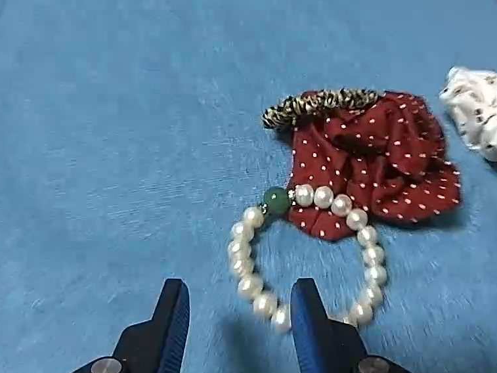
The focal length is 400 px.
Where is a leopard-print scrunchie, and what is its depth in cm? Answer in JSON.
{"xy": [310, 106], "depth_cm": 17.1}
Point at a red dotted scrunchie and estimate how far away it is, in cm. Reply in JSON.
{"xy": [376, 161], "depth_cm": 17.2}
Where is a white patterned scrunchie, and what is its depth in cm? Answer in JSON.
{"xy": [494, 129], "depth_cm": 19.1}
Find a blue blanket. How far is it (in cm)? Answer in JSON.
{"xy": [113, 76], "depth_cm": 22.2}
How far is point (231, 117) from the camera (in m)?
0.212
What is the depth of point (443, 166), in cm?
17.3
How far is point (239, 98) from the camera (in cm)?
22.1
